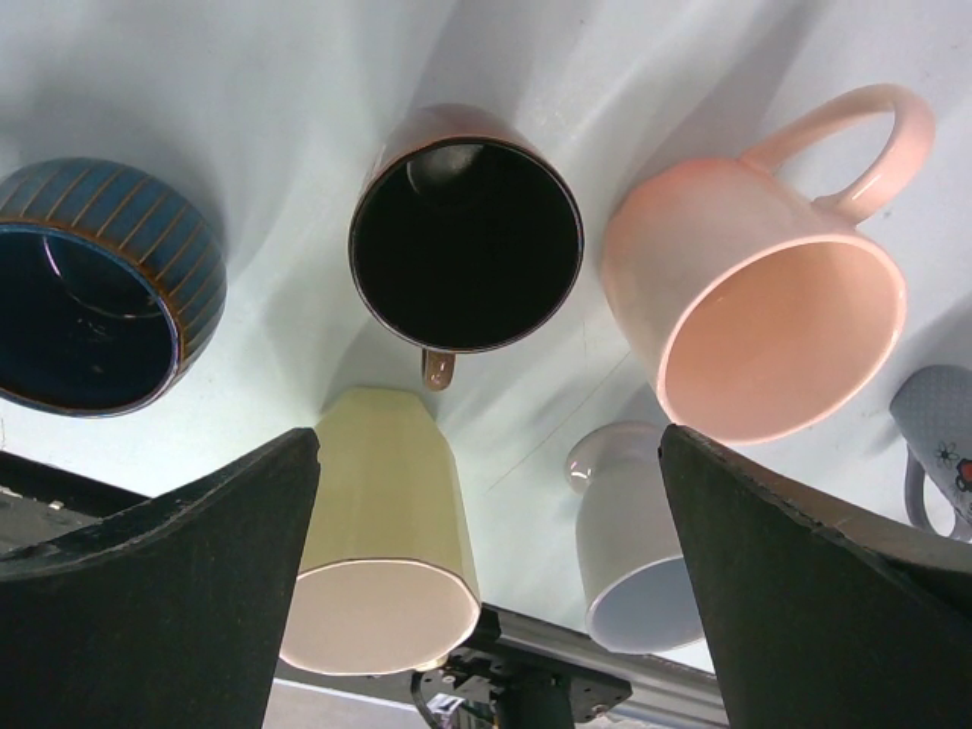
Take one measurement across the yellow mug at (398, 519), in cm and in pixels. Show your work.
Physical size ~ 12.3 cm
Opposite edges: (373, 674), (418, 398)
Size in pixels = sqrt((418 - 373)**2 + (674 - 398)**2) = 280 px
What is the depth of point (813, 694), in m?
0.081
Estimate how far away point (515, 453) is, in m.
0.342
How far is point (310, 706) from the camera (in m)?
0.489
